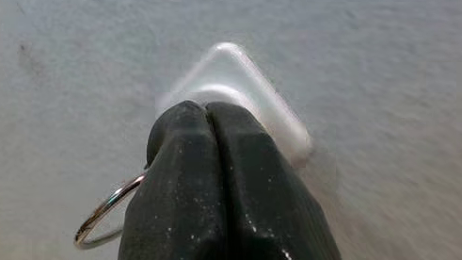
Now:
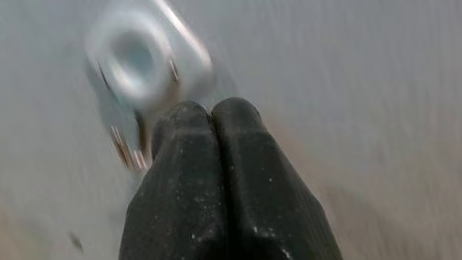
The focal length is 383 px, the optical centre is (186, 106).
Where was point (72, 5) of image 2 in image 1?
[147, 62]
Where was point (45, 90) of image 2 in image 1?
[107, 144]
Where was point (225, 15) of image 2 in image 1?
[331, 97]
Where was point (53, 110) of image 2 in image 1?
[114, 165]
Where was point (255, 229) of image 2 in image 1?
on the gripper
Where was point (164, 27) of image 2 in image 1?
[256, 102]
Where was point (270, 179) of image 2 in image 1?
on the gripper
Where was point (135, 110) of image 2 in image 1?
hidden
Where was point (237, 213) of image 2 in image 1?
on the gripper
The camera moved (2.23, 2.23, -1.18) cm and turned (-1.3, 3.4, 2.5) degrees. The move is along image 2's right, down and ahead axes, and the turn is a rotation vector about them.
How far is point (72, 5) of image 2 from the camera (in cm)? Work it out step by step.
In image 1: (147, 62)
Lens distortion: small
With the camera's turn undone = (147, 62) rotated by (1.3, -3.4, -2.5) degrees = (122, 55)
Shift in x = 122 − 72 = 50 px
Pixels from centre = 122 − 186 = -64 px
Depth = (focal length × move right − pixels from centre × move ahead) / shift = (383 × 2.23 − (-64) × (-1.18)) / 50 = (854.09 − 75.52) / 50 = 778.57 / 50 = 15.6 cm
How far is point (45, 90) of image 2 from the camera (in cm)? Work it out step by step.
In image 1: (107, 144)
Lens distortion: small
With the camera's turn undone = (107, 144) rotated by (1.3, -3.4, -2.5) degrees = (85, 140)
Shift in y = 140 − 90 = 50 px
Pixels from centre = 140 − 106 = 34 px
Depth = (focal length × move down − pixels from centre × move ahead) / shift = (383 × 2.23 − 34 × (-1.18)) / 50 = (854.09 − (-40.12)) / 50 = 894.21 / 50 = 17.9 cm
